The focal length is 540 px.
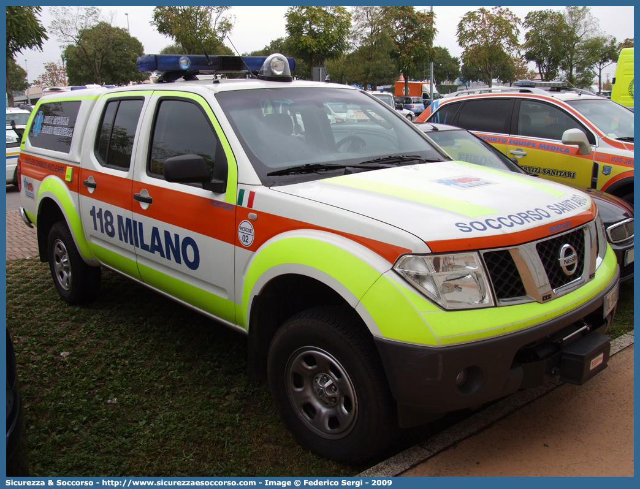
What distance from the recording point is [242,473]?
2.78 m

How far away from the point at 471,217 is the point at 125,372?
2.73 m

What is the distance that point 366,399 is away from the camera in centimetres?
247

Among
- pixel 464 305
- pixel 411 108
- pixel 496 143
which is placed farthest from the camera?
pixel 411 108

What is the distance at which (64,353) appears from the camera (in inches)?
166

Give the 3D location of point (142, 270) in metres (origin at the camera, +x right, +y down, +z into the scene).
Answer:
(-1.34, 0.20, 4.04)

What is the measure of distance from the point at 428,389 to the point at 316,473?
85 cm

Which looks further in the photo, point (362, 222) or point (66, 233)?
point (66, 233)

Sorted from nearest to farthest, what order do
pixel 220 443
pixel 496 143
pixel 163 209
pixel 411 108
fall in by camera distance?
pixel 220 443, pixel 163 209, pixel 496 143, pixel 411 108

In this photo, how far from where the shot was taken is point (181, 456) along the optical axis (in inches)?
115

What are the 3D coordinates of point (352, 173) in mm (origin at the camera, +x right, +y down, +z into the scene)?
(194, -430, 3223)

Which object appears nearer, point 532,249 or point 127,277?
point 532,249

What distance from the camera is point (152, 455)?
2939mm

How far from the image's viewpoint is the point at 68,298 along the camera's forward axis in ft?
16.9

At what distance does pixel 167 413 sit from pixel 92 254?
195 cm

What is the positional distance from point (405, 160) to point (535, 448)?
188 centimetres

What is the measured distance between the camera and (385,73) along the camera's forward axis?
40.0 meters

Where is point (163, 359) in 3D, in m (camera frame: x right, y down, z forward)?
(-1.19, 0.88, 4.08)

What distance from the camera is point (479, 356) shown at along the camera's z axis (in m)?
2.29

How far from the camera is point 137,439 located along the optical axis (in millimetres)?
3096

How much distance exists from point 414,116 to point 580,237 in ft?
80.8

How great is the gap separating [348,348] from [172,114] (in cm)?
220

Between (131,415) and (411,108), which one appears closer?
(131,415)
